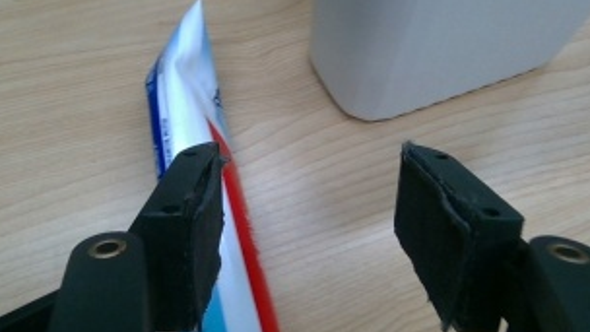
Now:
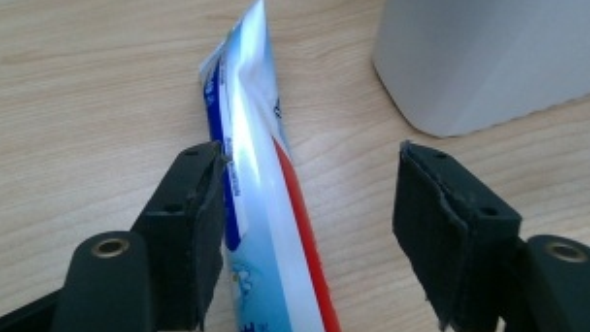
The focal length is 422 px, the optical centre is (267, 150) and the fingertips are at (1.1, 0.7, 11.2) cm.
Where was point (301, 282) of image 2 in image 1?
[232, 256]
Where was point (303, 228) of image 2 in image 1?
[239, 207]
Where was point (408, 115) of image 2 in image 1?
[341, 103]
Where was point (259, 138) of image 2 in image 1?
[196, 127]
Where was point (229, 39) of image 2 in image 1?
[169, 36]
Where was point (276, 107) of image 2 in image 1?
[216, 98]
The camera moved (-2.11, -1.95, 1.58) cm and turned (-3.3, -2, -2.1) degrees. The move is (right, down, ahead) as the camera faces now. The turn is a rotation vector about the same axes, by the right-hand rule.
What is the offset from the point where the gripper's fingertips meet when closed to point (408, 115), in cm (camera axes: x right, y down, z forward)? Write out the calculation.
Same point in image 1: (341, 103)
Lens distortion: small
Without the rotation = (341, 103) rotated by (3.3, 2, 2.1) degrees = (359, 81)
Disparity in x = 359 − 408 = -49 px
Pixels from centre = 359 − 267 = 92 px
Depth = (focal length × move right − pixels from centre × move ahead) ÷ disparity = (422 × (-2.11) − 92 × 1.58) ÷ (-49) = (-890.42 − 145.36) ÷ (-49) = -1035.78 ÷ (-49) = 21.1 cm
Right of the camera = (x − centre x) × depth ÷ focal length = (408 − 267) × 21.1 ÷ 422 = 7.1 cm
Down from the camera = (y − centre y) × depth ÷ focal length = (115 − 150) × 21.1 ÷ 422 = -1.8 cm
From the fingertips = (right, down, depth) − fingertips = (7.1, -1.8, 21.1) − (1.1, 0.7, 11.2) = (6.0, -2.5, 9.9) cm
Between the fingers? no
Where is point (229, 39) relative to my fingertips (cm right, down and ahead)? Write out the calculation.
Same point in image 1: (169, 36)
Lens distortion: small
Without the rotation = (169, 36) rotated by (3.3, 2, 2.1) degrees = (188, 7)
Disparity in x = 188 − 229 = -41 px
Pixels from centre = 188 − 267 = -79 px
Depth = (focal length × move right − pixels from centre × move ahead) ÷ disparity = (422 × (-2.11) − (-79) × 1.58) ÷ (-41) = (-890.42 − (-124.82)) ÷ (-41) = -765.6 ÷ (-41) = 18.7 cm
Right of the camera = (x − centre x) × depth ÷ focal length = (229 − 267) × 18.7 ÷ 422 = -1.7 cm
Down from the camera = (y − centre y) × depth ÷ focal length = (39 − 150) × 18.7 ÷ 422 = -4.9 cm
From the fingertips = (right, down, depth) − fingertips = (-1.7, -4.9, 18.7) − (1.1, 0.7, 11.2) = (-2.8, -5.6, 7.5) cm
Between the fingers? no
